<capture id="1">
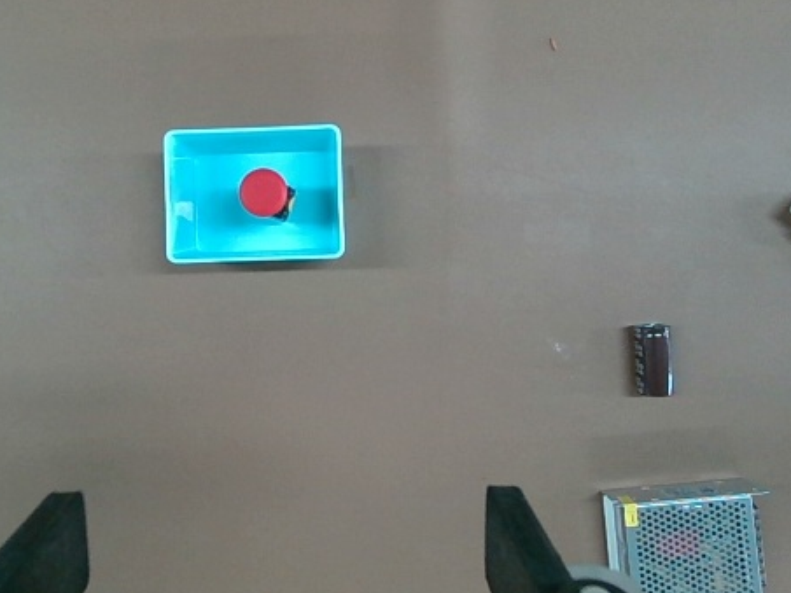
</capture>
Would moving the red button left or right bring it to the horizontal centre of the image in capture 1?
right
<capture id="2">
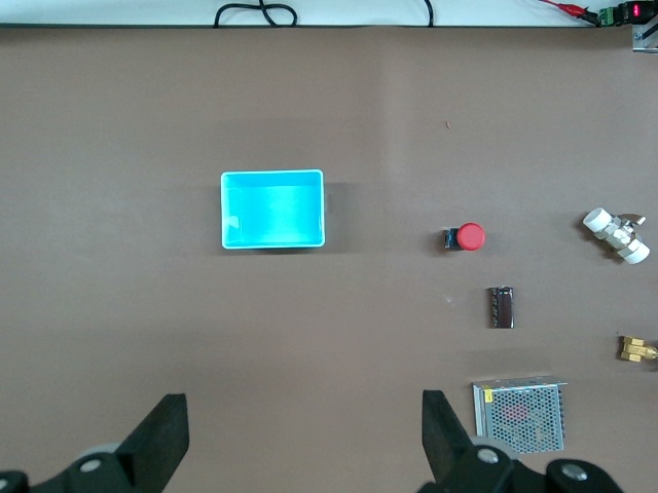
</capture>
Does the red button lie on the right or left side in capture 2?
right
